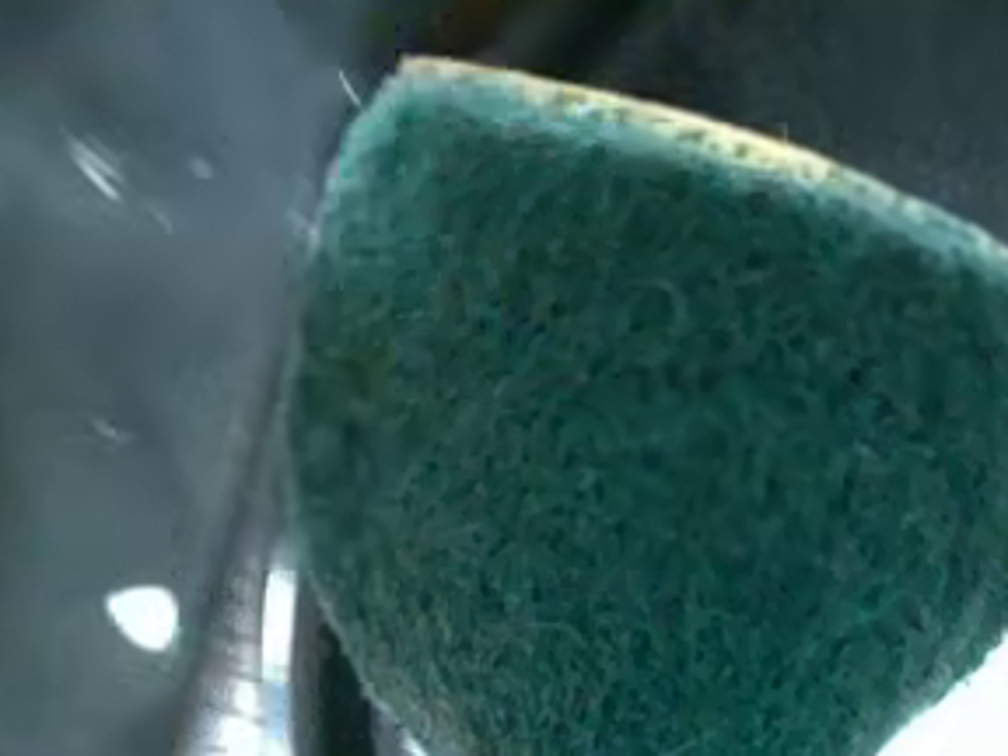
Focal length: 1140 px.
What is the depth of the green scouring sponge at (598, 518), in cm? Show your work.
Physical size ≈ 5.0 cm
Opposite edges: (312, 273), (873, 754)
Apparent size = √((873 − 312)² + (754 − 273)²) = 739 px
Distance = focal length × physical size ÷ apparent size = 1140 × 5.0 ÷ 739 = 7.7 cm
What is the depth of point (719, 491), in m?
0.071
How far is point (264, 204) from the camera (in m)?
0.173
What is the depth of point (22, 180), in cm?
16.6
